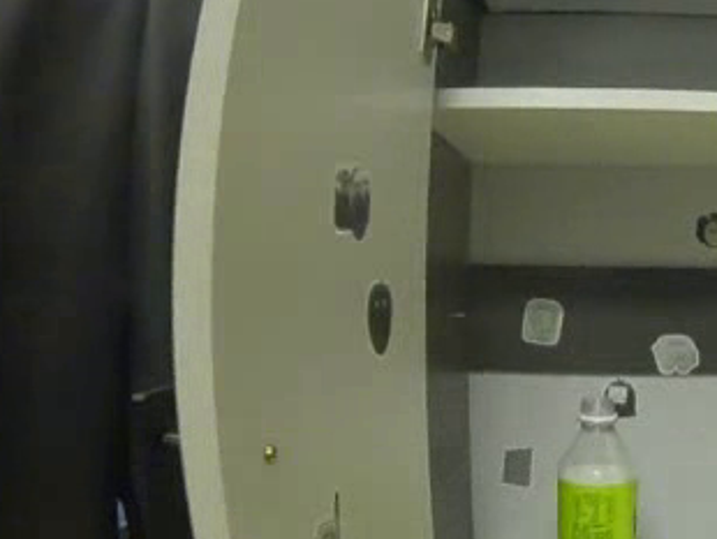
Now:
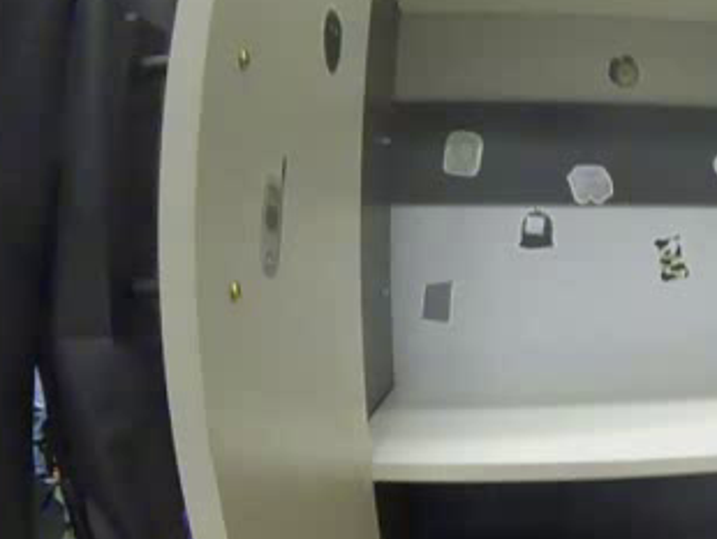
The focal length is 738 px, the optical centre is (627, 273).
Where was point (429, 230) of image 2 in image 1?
[507, 397]
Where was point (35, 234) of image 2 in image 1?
[106, 375]
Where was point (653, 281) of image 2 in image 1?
out of view
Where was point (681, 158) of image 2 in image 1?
out of view
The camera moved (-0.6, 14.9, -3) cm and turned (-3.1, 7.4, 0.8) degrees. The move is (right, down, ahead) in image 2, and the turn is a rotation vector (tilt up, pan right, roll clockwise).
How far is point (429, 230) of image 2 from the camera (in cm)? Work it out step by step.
Match in image 1: (507, 397)
Lens distortion: too large to triangulate
Depth by eye ≈ 70.1 cm
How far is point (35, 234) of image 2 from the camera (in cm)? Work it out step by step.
Match in image 1: (106, 375)
Lens distortion: too large to triangulate
Depth by eye ≈ 61.1 cm
